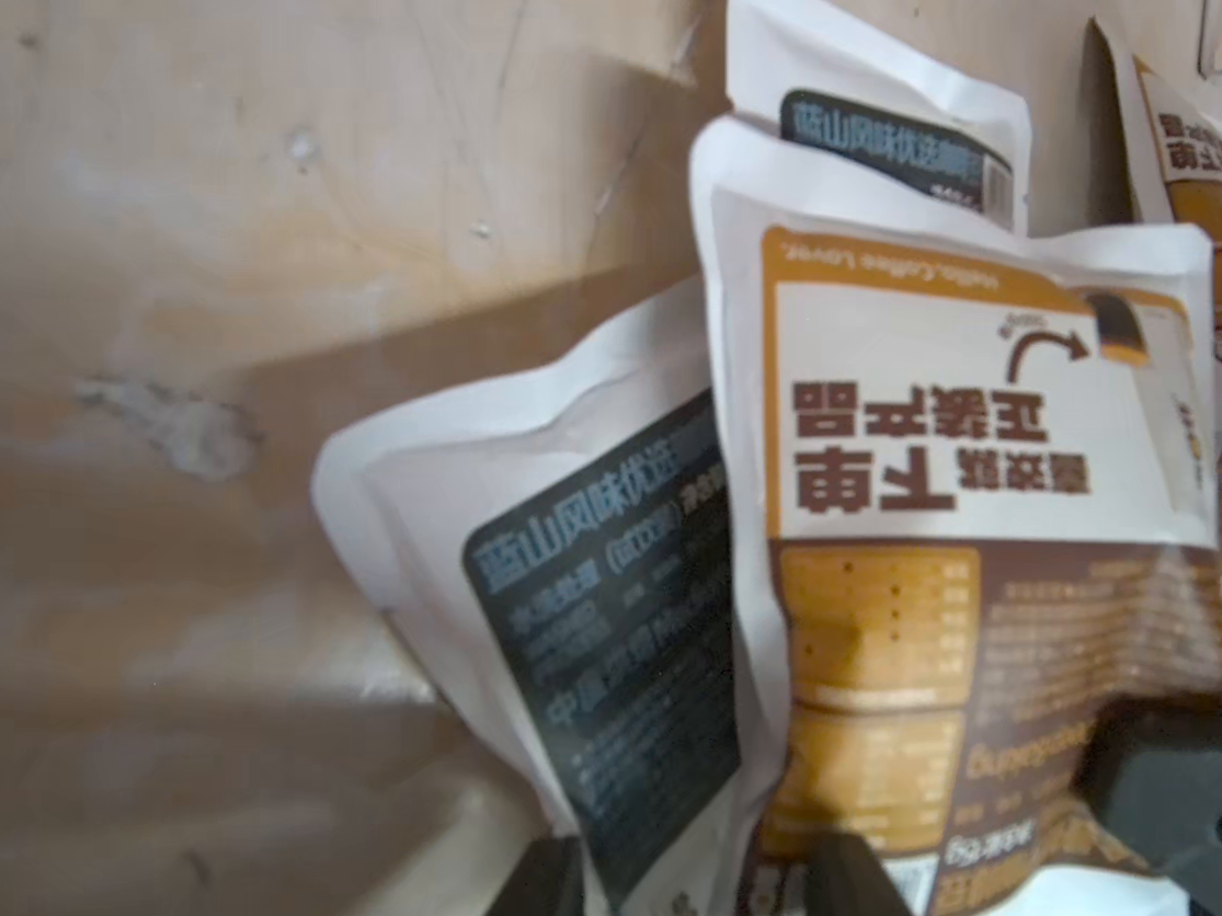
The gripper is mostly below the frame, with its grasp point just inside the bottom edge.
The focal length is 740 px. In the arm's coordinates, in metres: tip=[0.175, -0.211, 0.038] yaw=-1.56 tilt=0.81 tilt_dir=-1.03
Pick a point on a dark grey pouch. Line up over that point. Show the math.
Dark grey pouch: at (595, 626)
Going straight down, the gripper lands at: (692, 875)
Offset right in the picture: about -0.005 m
Offset up in the picture: about 0.028 m
Picture right, in the arm's axes = (cos(yaw), sin(yaw)) = (cos(-1.56), sin(-1.56)) = (0.011, -1.000)
Picture up, in the arm's axes = (-sin(yaw), cos(yaw)) = (1.000, 0.011)
Move = offset right * picture right + offset up * picture up = -0.005 * (0.011, -1.000) + 0.028 * (1.000, 0.011) = (0.028, 0.005) m
New position = tip + move = (0.175, -0.211) + (0.028, 0.005) = (0.203, -0.206) m
Length of the move = sqrt(0.028^2 + 0.005^2) = 0.028 m
Lined up already (within 0.02 m)? 0.028 >= 0.02, so no
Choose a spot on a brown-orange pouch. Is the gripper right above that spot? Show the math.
Brown-orange pouch: at (936, 489)
Going straight down, the gripper lands at: (692, 875)
Offset right in the picture: about 0.028 m
Offset up in the picture: about 0.046 m
Picture right, in the arm's axes = (cos(yaw), sin(yaw)) = (cos(-1.56), sin(-1.56)) = (0.011, -1.000)
Picture up, in the arm's axes = (-sin(yaw), cos(yaw)) = (1.000, 0.011)
Move = offset right * picture right + offset up * picture up = 0.028 * (0.011, -1.000) + 0.046 * (1.000, 0.011) = (0.046, -0.027) m
New position = tip + move = (0.175, -0.211) + (0.046, -0.027) = (0.221, -0.238) m
Length of the move = sqrt(0.046^2 + (-0.027)^2) = 0.053 m
Lined up (within 0.02 m)? 0.053 >= 0.02, so no
